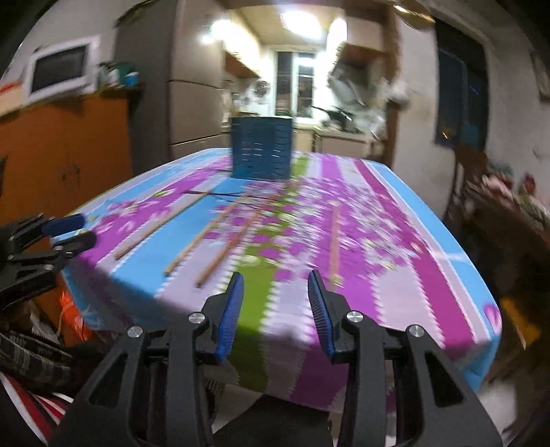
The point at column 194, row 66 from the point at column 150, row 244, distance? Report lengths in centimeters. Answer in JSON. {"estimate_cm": 117.2}
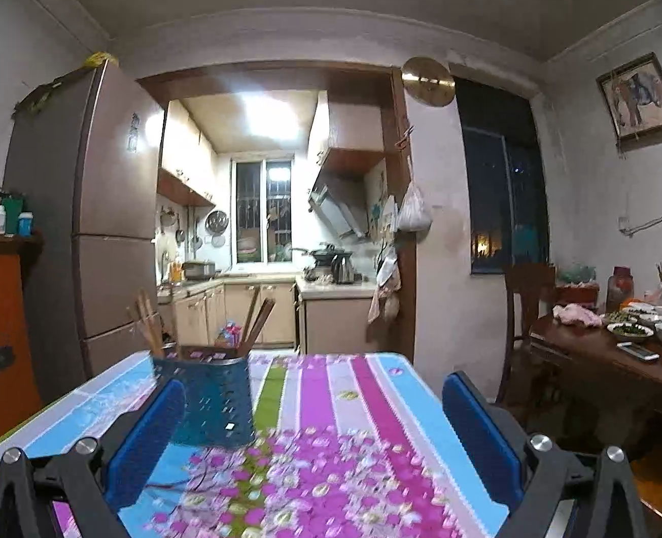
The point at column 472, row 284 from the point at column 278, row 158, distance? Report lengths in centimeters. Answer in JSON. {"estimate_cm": 288.1}
